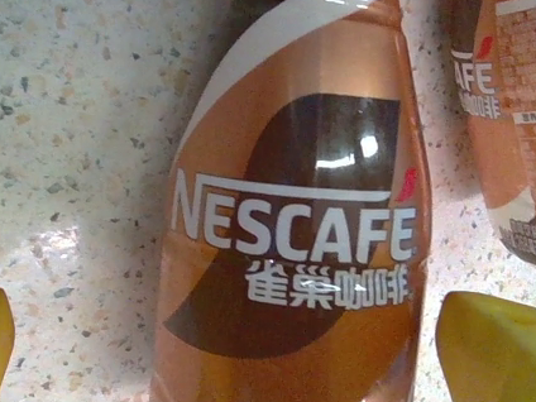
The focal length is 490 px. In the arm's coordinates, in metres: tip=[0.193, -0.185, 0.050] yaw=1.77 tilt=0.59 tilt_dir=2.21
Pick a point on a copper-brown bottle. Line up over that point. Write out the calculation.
Copper-brown bottle: pixel (305, 214)
Going straight down, the gripper lands at: (222, 317)
Error right in the picture ≈ 0.011 m
Error up in the picture ≈ 0.022 m
Picture right, in the arm's axes = (cos(yaw), sin(yaw)) = (cos(1.77), sin(1.77)) = (-0.198, 0.980)
Picture up, in the arm's axes = (-sin(yaw), cos(yaw)) = (-0.980, -0.198)
Move = error right · picture right + error up · picture up = 0.011 · (-0.198, 0.980) + 0.022 · (-0.980, -0.198) = (-0.024, 0.006) m
Goal = tip + move = (0.193, -0.185) + (-0.024, 0.006) = (0.169, -0.179) m
Length of the move = √((-0.024)² + 0.006²) = 0.025 m
Lined up before moving (within 0.02 m)? 0.025 ≥ 0.02, so no
